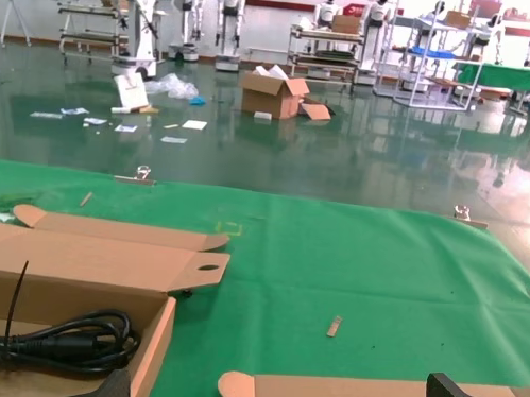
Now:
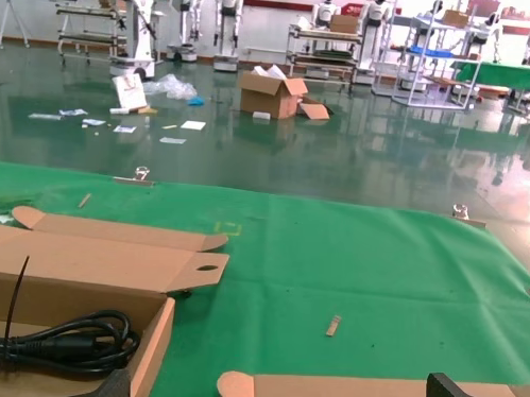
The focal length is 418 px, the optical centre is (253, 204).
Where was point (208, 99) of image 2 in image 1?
[210, 98]
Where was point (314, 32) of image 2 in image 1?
[316, 32]
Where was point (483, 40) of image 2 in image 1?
[485, 42]
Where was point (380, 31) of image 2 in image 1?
[382, 31]
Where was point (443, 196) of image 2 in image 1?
[444, 198]
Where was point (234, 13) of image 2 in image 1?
[236, 13]
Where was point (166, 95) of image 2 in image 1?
[167, 94]
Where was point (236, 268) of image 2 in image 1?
[237, 267]
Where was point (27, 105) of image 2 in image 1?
[28, 104]
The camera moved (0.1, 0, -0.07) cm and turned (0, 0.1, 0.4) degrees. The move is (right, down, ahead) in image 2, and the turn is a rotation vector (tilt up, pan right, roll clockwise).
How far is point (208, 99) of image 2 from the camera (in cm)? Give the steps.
Match in image 1: (210, 98)
Lens distortion: small
With the camera's turn undone = (210, 98) rotated by (0, -0.1, -0.4) degrees = (209, 98)
Disparity in x = 209 - 208 = 1 px, too small to triangulate
Estimated depth ≈ 477.7 cm
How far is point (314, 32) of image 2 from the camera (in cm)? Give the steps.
Match in image 1: (316, 32)
Lens distortion: small
With the camera's turn undone = (316, 32) rotated by (0, -0.1, -0.4) degrees = (314, 32)
Disparity in x = 314 - 314 = 0 px, too small to triangulate
Estimated depth ≈ 578.3 cm
